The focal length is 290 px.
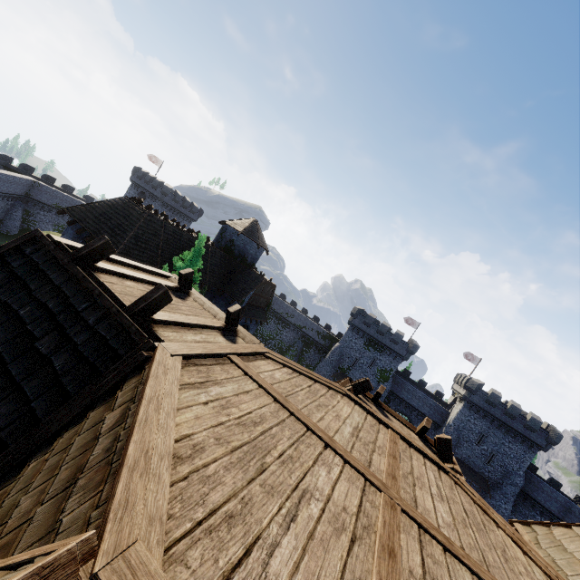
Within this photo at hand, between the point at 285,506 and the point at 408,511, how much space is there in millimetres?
1898

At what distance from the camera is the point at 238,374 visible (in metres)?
4.17

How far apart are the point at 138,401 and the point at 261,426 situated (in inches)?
54.0

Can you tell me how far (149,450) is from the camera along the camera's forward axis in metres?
1.95

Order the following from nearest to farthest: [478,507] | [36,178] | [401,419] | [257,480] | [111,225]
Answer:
[257,480]
[478,507]
[401,419]
[111,225]
[36,178]

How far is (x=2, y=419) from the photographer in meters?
2.81

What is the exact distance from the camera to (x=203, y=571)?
1.54 m

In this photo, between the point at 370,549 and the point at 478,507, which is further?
the point at 478,507

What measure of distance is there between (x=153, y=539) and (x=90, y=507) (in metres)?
0.47

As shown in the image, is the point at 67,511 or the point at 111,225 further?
the point at 111,225

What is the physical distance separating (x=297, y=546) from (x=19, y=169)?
60.6 m

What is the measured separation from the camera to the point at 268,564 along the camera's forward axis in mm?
1795

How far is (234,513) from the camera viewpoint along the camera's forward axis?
198 centimetres

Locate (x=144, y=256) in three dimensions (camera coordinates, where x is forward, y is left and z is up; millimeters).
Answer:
(20359, 10211, 2322)

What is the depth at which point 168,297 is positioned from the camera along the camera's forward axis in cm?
406

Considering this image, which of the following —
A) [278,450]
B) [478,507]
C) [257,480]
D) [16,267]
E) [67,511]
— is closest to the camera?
[67,511]

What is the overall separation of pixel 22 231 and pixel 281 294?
4410cm

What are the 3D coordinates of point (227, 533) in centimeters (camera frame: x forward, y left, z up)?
(182, 39, -153)

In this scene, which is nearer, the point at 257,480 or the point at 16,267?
the point at 257,480

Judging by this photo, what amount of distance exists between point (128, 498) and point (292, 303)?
6019cm

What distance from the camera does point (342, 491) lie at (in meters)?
2.99

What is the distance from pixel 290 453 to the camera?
3.07 m

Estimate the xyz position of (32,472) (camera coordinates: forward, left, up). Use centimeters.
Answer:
(232, 206, -146)
